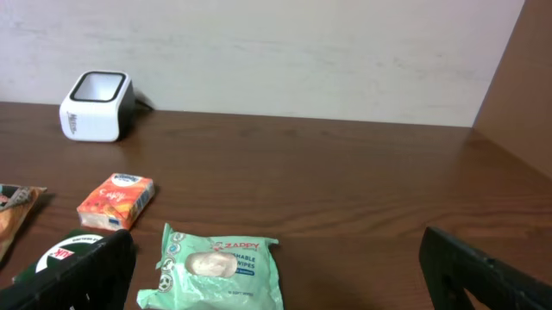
Horizontally, relative to the orange-printed packet, is the pale green wipes pack left or right in the picture?
Answer: right
When the pale green wipes pack is moved to the orange-printed packet, is the motion up or down in the image?
Answer: up
Say the robot moves its gripper 60 mm forward in the direction it's pointing. Would the fingertips end up short of where they'd be level with the pale green wipes pack? Reply YES or NO.
Answer: YES
Does a 330 mm forward stroke of the gripper carry the fingertips past the orange-printed packet? Reply YES or NO.
Answer: YES
